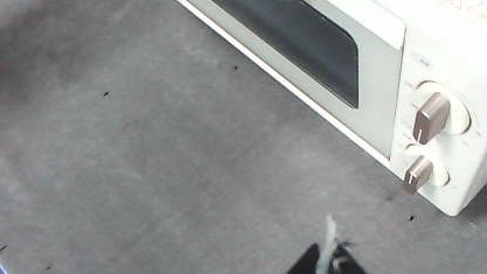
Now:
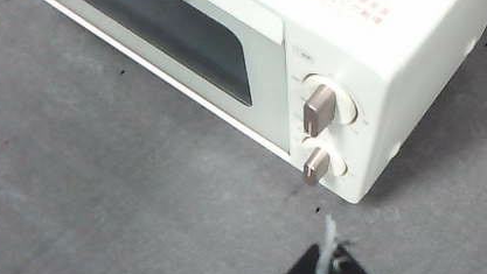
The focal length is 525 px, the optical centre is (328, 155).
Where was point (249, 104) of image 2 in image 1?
[354, 107]
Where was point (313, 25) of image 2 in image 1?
[437, 31]
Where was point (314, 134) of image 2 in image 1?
[423, 142]
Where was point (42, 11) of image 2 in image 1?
[168, 6]
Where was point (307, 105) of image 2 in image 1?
[421, 112]
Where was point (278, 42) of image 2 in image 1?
[396, 47]
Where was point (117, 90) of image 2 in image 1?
[229, 84]
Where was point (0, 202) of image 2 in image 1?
[118, 179]
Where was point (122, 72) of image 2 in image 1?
[235, 68]
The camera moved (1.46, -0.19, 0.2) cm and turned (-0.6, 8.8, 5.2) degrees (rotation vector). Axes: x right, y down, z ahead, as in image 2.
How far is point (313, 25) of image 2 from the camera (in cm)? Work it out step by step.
In image 1: (437, 31)
Lens distortion: small
With the camera's turn undone = (437, 31) rotated by (0.6, -8.8, -5.2) degrees = (343, 22)
Parallax in x = 343 - 313 = 30 px
Pixels from centre = 343 - 328 = 15 px
Depth = (focal length × move right - pixels from centre × move ahead) / parallax = (525 × 1.46 - 15 × 0.2) / 30 = (766.5 - 3) / 30 = 763.5 / 30 = 25.4 cm
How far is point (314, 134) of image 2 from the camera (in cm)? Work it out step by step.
In image 1: (423, 142)
Lens distortion: small
With the camera's turn undone = (423, 142) rotated by (0.6, -8.8, -5.2) degrees = (340, 132)
Parallax in x = 340 - 314 = 26 px
Pixels from centre = 340 - 328 = 12 px
Depth = (focal length × move right - pixels from centre × move ahead) / parallax = (525 × 1.46 - 12 × 0.2) / 26 = (766.5 - 2.4) / 26 = 764.1 / 26 = 29.4 cm
